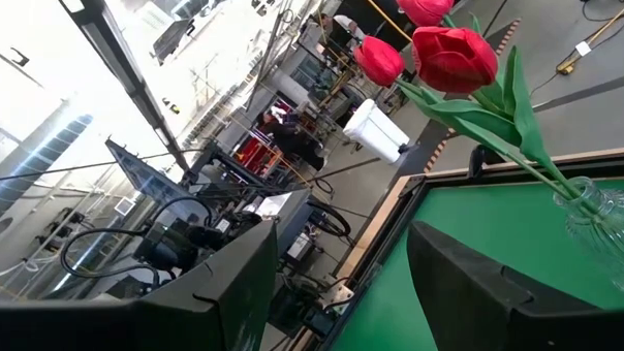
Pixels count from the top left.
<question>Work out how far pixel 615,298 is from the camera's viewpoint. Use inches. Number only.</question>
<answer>12.2</answer>
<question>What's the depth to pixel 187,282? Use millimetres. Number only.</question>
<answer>65</answer>
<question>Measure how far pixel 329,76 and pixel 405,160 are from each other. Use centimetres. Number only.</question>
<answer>217.3</answer>
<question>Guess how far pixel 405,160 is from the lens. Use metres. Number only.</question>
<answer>3.387</answer>
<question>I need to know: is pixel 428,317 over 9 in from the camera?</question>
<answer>No.</answer>
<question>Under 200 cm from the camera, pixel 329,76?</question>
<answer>No.</answer>
